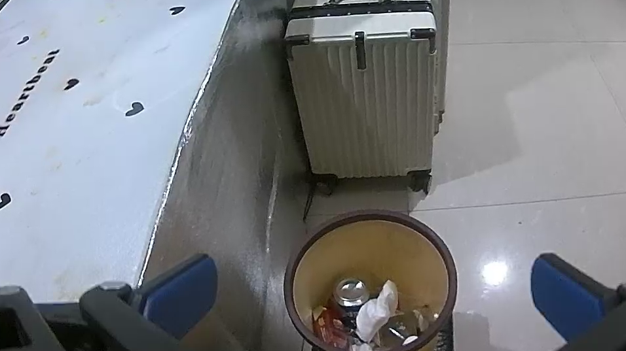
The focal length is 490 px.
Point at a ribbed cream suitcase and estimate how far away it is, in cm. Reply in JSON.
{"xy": [361, 48], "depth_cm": 107.0}
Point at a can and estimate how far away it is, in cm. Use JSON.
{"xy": [351, 290], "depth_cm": 78.9}
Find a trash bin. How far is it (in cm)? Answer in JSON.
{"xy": [376, 249], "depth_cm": 79.4}
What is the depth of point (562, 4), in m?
2.100
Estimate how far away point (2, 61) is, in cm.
74.0
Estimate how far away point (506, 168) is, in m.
1.453
